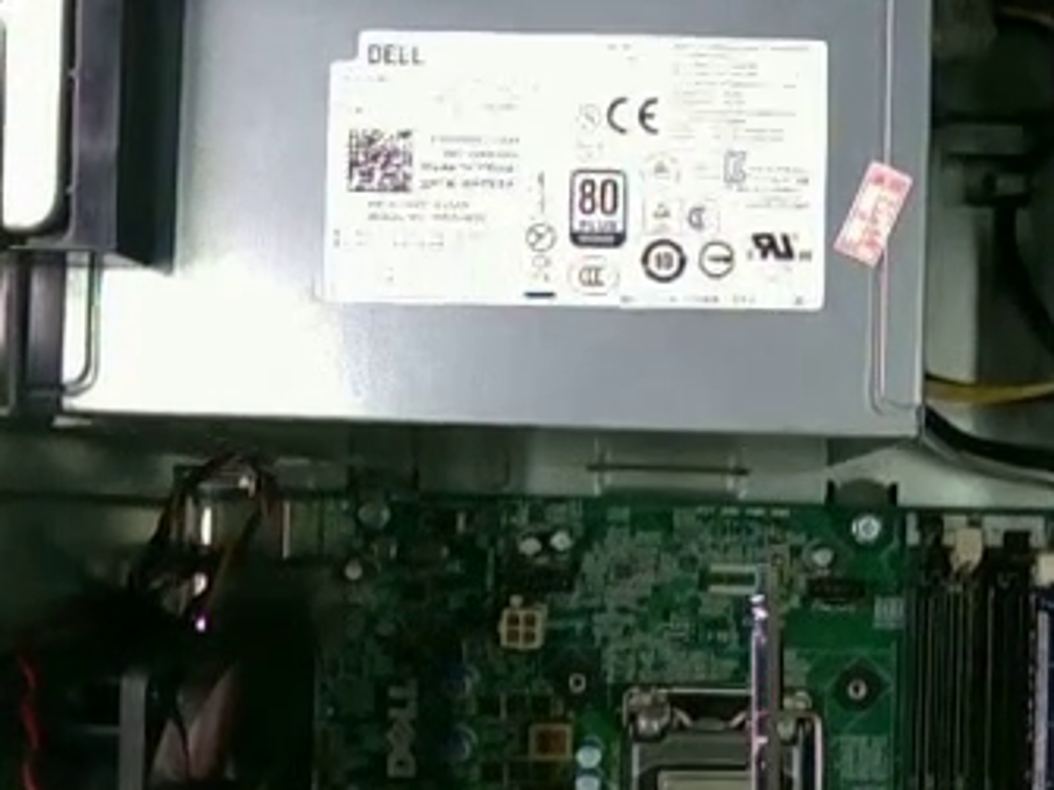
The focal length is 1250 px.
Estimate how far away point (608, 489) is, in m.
0.338
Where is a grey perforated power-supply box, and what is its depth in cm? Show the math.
Pixel: (517, 171)
Endpoints: (182, 161), (924, 184)
Size in pixels = sqrt((924 - 182)^2 + (184 - 161)^2) = 742 px
Actual size: about 11.5 cm
Distance = focal length * actual size / size in pixels = 1250 * 11.5 / 742 = 19.4 cm
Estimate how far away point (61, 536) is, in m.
0.206
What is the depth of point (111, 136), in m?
0.182
